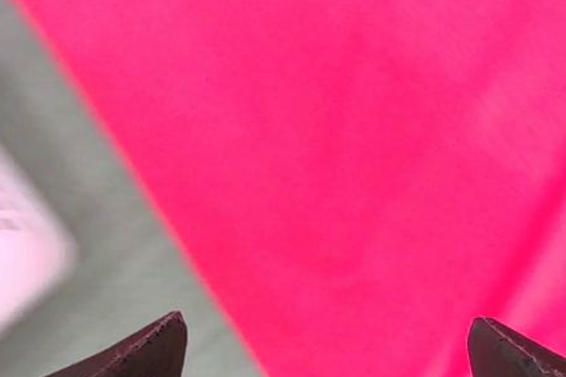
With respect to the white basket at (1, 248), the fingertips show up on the right side of the frame.
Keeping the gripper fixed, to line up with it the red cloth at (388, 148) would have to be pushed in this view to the left.
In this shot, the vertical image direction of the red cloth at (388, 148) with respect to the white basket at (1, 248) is up.
